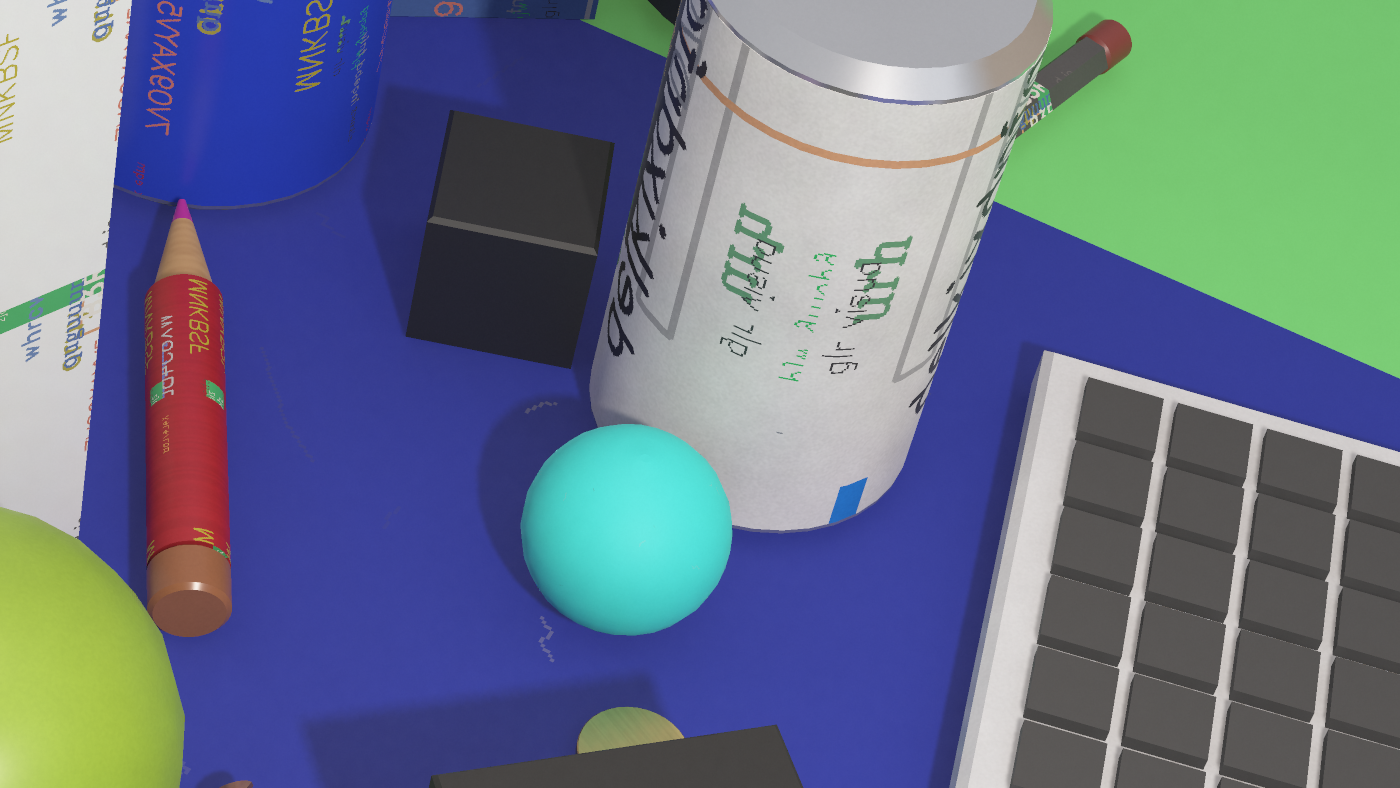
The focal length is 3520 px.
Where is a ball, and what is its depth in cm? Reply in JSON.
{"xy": [626, 529], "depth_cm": 64.3}
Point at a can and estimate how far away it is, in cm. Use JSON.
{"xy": [809, 236], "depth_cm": 63.4}
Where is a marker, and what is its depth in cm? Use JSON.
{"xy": [186, 441], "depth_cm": 66.3}
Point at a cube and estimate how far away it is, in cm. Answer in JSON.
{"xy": [511, 239], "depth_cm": 69.3}
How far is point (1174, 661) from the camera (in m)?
0.670
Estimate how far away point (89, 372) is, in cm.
62.0
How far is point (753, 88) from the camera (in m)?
0.619
